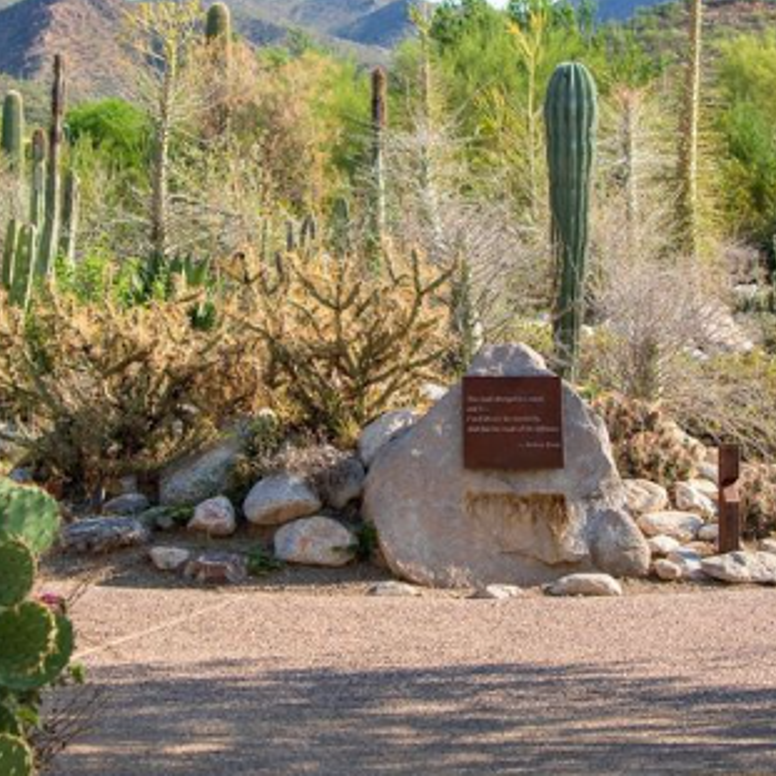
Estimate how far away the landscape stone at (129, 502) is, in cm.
965.6
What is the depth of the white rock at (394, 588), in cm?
836.7
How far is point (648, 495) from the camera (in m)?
9.78
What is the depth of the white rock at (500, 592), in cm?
835.2
